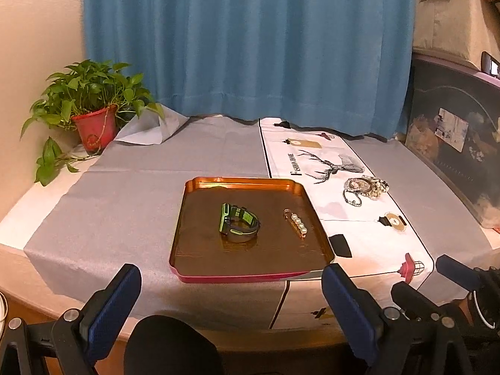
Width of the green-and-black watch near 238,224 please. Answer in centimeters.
Just about 6.7 centimeters.
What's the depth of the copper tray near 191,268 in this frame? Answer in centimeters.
Somewhere near 33.5 centimeters.
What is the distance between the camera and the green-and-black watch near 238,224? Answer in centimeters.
Close to 41.1 centimeters.
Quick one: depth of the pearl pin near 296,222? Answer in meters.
The pearl pin near 296,222 sits about 0.413 meters away.
